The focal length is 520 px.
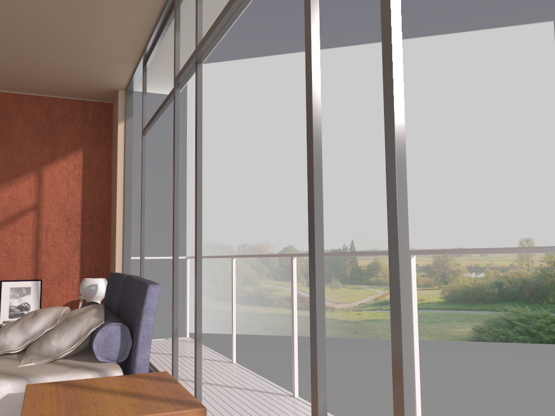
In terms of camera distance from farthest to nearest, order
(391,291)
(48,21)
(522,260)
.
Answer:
(522,260)
(48,21)
(391,291)

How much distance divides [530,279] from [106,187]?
1839 centimetres

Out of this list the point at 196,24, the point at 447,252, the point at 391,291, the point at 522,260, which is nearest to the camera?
the point at 391,291

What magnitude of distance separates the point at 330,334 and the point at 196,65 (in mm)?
19999

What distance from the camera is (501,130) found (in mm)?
21171

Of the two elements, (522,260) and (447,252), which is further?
(522,260)

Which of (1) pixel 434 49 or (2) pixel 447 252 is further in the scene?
(1) pixel 434 49

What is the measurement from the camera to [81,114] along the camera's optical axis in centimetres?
680

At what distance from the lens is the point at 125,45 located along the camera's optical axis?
5.15m

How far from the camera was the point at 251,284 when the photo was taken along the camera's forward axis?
923 inches

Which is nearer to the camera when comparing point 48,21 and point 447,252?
point 447,252

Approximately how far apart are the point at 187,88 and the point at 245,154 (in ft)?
14.9

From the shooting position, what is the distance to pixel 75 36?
194 inches

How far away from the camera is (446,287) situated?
69.6 feet

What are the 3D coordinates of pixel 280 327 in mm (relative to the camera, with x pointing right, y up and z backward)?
(127, -5260, -22920)

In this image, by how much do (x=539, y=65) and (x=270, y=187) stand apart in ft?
39.6

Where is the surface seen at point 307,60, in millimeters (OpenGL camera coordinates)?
(109, 538, -1907)

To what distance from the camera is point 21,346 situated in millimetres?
2692

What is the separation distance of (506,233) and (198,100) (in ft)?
65.0

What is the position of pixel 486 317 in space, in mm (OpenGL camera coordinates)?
(8248, -4335, -20686)

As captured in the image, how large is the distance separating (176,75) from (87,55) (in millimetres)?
1930

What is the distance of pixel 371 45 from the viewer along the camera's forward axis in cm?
2293

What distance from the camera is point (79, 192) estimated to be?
6.70 m
